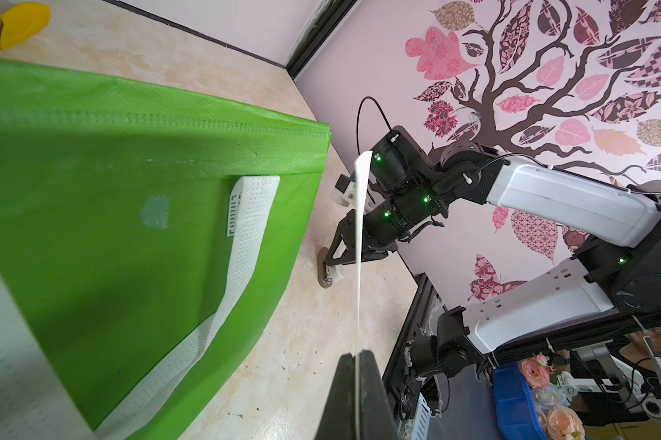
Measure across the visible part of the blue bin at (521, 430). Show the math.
Real size ~ 10.1 cm
Edge pixels: (498, 425), (535, 412)
Apparent size = sqrt((535 - 498)**2 + (425 - 412)**2) = 39 px
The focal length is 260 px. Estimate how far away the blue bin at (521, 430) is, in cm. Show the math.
Distance from the camera = focal length * real size / apparent size = 260 * 10.1 / 39 = 67.3 cm
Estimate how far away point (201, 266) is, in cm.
14.3
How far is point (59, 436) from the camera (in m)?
0.087
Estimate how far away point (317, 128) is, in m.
0.173
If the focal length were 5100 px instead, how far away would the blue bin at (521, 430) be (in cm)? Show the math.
Distance from the camera = focal length * real size / apparent size = 5100 * 10.1 / 39 = 1320.8 cm
